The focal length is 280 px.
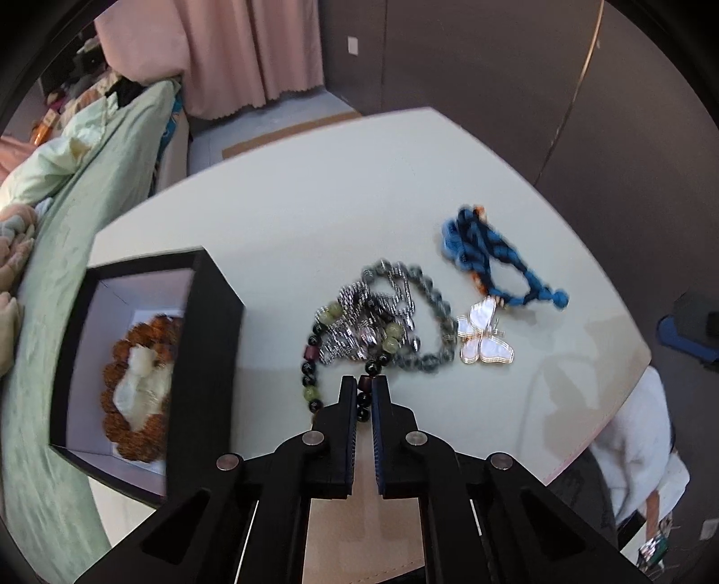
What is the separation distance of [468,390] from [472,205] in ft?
0.461

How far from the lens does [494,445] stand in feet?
0.397

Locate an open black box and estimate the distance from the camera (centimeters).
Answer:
(211, 324), 11.8 centimeters

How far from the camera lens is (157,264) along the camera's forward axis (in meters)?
0.116

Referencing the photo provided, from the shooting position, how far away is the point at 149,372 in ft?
0.414

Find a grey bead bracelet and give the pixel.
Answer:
[435,303]

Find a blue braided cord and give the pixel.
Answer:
(490, 261)

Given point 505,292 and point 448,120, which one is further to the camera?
point 448,120

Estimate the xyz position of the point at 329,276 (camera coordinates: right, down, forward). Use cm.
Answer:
(-2.0, -2.2, 16.9)

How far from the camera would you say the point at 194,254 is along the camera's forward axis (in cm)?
11.1

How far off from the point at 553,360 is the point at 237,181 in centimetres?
28.7

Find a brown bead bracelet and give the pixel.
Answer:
(114, 374)

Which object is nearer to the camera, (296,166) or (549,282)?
(549,282)

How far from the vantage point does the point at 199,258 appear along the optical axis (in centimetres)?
10.7

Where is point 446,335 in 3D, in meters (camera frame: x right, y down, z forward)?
(0.048, 0.013, 0.149)

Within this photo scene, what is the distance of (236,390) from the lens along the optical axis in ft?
0.455

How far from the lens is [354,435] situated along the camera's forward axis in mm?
86

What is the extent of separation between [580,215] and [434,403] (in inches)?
22.53

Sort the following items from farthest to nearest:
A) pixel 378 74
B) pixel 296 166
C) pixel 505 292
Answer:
pixel 378 74, pixel 296 166, pixel 505 292

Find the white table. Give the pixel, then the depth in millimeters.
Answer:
(315, 202), 198 millimeters

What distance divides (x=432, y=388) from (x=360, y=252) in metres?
0.096

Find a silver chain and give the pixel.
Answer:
(360, 315)

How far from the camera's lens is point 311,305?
0.527 ft
